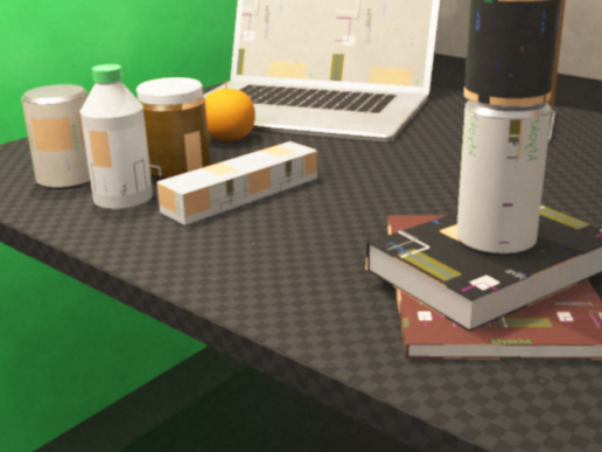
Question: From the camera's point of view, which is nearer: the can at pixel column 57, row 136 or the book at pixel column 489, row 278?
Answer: the book

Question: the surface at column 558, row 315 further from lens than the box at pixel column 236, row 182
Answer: no

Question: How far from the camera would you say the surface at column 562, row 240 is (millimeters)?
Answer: around 642 mm

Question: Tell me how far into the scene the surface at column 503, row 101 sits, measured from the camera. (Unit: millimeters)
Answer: around 564 mm

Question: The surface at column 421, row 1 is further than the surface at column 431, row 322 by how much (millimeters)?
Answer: around 628 mm

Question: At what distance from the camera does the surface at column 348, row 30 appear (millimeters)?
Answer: around 1250 mm

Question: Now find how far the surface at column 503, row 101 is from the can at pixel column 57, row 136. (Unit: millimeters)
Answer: around 525 mm

